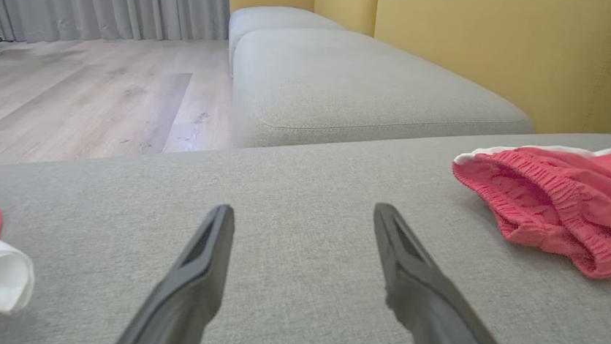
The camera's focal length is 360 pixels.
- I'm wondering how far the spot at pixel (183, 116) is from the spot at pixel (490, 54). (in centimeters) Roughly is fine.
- Approximately 119 centimeters.
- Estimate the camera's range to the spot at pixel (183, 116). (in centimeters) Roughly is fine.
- The camera is 156 centimeters from the spot at pixel (183, 116).
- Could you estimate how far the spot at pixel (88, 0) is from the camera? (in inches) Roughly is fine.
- That's 122 inches.
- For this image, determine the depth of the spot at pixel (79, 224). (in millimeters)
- The spot at pixel (79, 224) sits about 259 millimeters away.
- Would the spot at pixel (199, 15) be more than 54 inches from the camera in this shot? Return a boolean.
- True
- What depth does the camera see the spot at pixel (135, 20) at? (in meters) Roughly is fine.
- About 3.25 meters from the camera.
